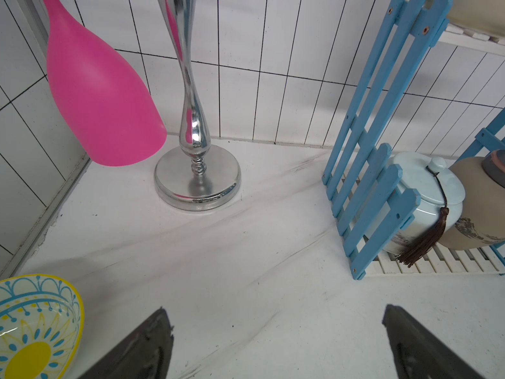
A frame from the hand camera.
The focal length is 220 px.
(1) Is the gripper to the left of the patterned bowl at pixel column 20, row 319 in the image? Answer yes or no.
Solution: No
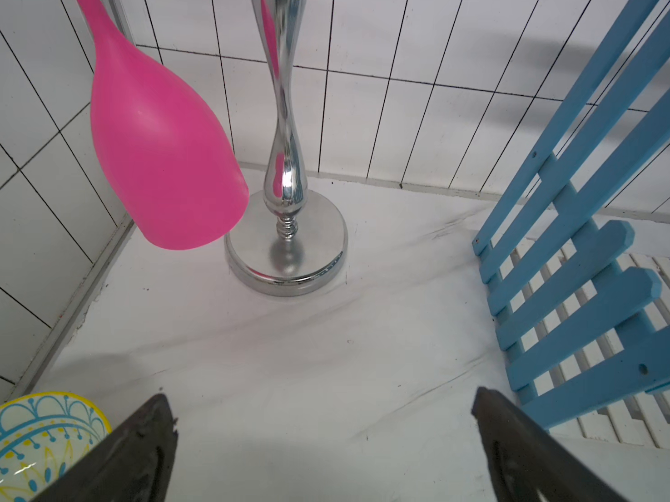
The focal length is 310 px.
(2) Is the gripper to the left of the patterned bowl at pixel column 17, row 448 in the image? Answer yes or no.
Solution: No
